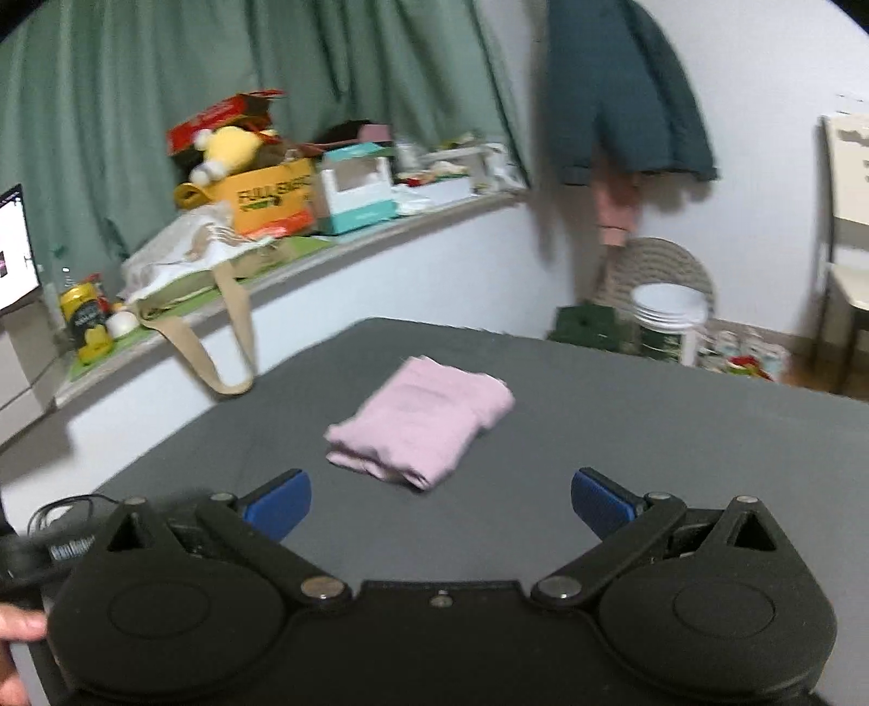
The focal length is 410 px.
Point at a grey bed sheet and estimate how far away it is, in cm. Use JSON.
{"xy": [704, 437], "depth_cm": 34.2}
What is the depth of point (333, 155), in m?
0.771
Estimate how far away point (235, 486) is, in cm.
40.7
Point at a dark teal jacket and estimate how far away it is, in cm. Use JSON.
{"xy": [619, 92], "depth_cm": 82.2}
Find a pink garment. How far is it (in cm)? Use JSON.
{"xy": [411, 432], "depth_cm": 37.4}
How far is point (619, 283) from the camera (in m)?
1.412
